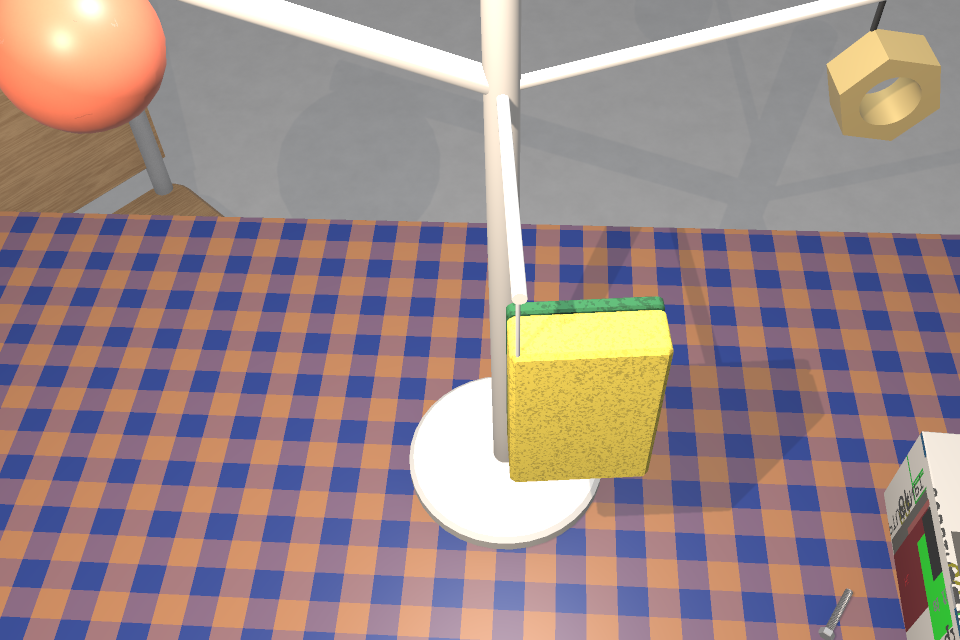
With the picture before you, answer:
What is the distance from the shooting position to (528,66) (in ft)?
7.924

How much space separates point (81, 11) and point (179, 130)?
2050 mm

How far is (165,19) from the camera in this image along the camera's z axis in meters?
2.580

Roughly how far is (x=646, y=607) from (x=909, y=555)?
0.156m

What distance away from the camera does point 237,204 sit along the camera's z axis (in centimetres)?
213.9

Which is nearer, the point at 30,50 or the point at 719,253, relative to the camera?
the point at 30,50

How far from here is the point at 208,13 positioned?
8.505 feet

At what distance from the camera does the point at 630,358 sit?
0.363 meters

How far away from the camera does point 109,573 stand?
60.6cm

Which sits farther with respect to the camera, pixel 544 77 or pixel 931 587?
pixel 931 587

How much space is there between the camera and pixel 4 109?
1241 mm

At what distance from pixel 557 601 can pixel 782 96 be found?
1.985 m

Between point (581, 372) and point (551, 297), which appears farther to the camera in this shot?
point (551, 297)

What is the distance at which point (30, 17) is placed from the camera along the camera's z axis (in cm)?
35.3

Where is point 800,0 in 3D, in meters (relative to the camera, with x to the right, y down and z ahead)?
(0.840, -0.837, 2.559)

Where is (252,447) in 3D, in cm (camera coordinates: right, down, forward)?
(-15.4, 8.6, 66.0)

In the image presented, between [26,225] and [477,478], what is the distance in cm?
44.4
